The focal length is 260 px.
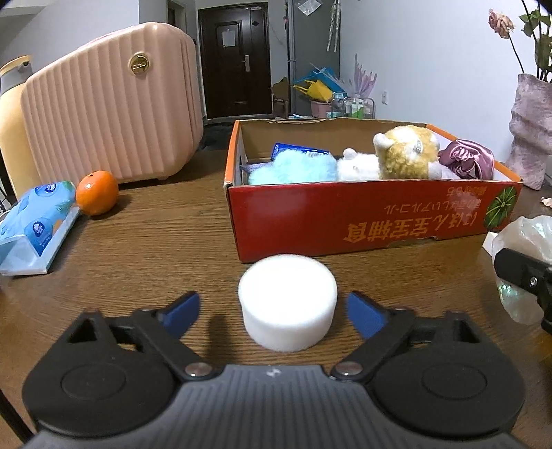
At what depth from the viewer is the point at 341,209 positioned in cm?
18.6

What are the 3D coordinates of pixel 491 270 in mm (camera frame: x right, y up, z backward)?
(212, -39, -184)

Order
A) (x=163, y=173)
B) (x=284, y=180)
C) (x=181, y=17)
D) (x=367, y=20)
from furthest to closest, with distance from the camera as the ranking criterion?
(x=181, y=17) > (x=367, y=20) > (x=163, y=173) > (x=284, y=180)

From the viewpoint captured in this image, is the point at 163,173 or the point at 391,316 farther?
the point at 163,173

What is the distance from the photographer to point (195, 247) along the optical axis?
233mm

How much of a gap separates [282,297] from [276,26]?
15.616 ft

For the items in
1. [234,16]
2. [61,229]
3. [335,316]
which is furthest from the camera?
[234,16]

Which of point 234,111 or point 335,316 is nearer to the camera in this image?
point 335,316

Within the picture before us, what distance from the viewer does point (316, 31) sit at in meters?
2.137

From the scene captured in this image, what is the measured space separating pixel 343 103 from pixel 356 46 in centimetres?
74.8

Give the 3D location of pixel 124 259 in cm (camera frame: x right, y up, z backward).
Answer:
(-14.6, -2.8, -22.0)

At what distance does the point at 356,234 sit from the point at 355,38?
7.925ft

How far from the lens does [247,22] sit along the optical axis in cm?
330.4

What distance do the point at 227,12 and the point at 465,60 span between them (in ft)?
13.818

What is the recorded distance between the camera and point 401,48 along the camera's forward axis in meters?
1.123

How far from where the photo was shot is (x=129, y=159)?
31.9cm

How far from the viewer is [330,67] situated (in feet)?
7.853

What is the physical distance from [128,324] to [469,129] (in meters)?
1.163

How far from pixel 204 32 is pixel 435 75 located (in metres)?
4.131

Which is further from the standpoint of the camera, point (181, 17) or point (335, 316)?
point (181, 17)

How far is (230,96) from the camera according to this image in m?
4.138

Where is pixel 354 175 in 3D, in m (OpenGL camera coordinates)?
(0.081, 0.056, -0.250)

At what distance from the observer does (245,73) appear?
3892mm
